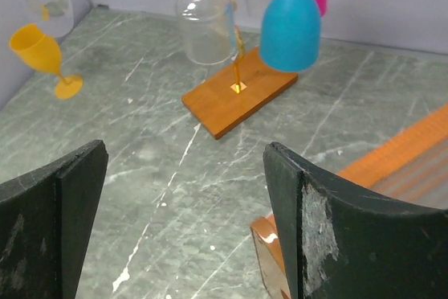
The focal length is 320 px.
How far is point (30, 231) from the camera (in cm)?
7.8
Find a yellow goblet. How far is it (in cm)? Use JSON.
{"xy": [36, 48], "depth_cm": 63.2}
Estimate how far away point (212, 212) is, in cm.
52.3
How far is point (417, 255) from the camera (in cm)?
5.5
